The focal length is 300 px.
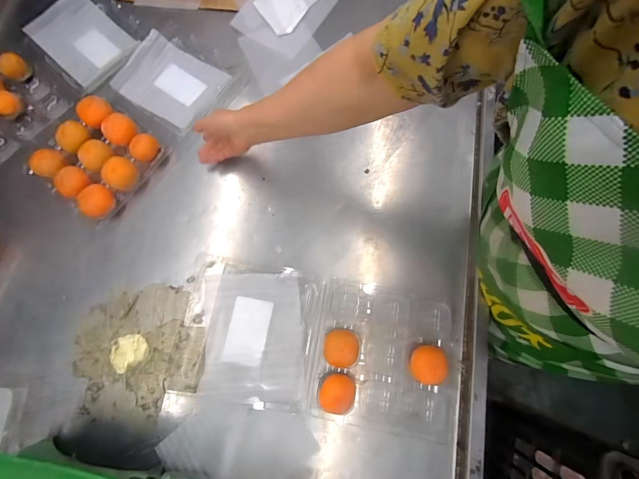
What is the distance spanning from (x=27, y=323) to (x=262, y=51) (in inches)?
26.26

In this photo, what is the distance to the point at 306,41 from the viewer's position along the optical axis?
62.5 cm

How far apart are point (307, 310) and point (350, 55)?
1.172ft

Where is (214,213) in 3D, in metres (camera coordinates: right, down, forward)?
(-0.192, -0.048, 0.550)

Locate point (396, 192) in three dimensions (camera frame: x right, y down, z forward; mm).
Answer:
(139, -85, 546)

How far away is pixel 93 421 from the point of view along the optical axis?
48.0 centimetres

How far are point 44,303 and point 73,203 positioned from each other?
0.603 ft

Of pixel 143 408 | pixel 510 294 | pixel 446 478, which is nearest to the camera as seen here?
pixel 510 294

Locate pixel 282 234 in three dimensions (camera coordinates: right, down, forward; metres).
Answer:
(-0.065, -0.008, 0.533)

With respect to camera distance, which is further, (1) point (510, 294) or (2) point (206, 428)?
(2) point (206, 428)

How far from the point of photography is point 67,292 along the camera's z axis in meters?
0.532

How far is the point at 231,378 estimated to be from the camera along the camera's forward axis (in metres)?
0.447

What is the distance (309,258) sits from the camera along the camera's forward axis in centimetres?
51.0

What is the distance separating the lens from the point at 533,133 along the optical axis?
22.8cm

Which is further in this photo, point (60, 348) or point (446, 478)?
point (60, 348)

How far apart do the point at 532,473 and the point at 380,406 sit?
31.5cm

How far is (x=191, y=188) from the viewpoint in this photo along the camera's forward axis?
0.561 metres

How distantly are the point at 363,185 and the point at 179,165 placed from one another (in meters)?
0.349

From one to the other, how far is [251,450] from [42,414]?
350 millimetres

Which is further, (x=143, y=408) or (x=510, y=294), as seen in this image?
(x=143, y=408)

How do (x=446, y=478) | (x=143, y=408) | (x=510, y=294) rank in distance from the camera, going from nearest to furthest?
1. (x=510, y=294)
2. (x=446, y=478)
3. (x=143, y=408)

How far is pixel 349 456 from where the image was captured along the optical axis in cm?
44.2

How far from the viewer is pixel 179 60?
0.620 metres
